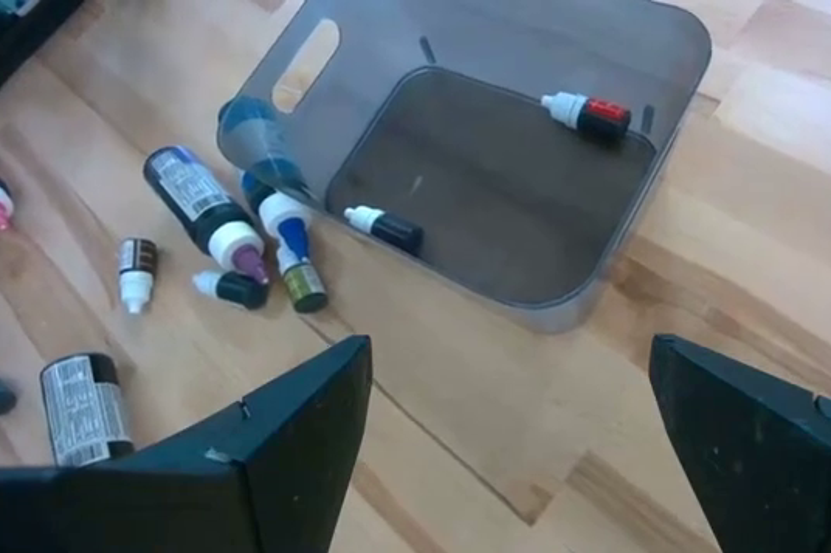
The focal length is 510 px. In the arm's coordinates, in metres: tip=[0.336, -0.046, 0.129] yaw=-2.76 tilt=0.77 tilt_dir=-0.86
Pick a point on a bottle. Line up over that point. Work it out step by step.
Bottle: pixel (214, 219)
Spot straight below the gripper: (590, 418)
Offset right in the picture: about -0.200 m
Offset up in the picture: about 0.112 m
Picture right, in the arm's axes = (cos(yaw), sin(yaw)) = (cos(-2.76), sin(-2.76)) = (-0.928, -0.372)
Picture up, in the arm's axes = (-sin(yaw), cos(yaw)) = (0.372, -0.928)
Move = offset right * picture right + offset up * picture up = -0.200 * (-0.928, -0.372) + 0.112 * (0.372, -0.928) = (0.227, -0.030) m
Goal = tip + move = (0.336, -0.046) + (0.227, -0.030) = (0.563, -0.076) m
Length of the move = sqrt(0.227^2 + (-0.030)^2) = 0.229 m
Lined up before the move (within 0.02 m)? 0.229 >= 0.02, so no
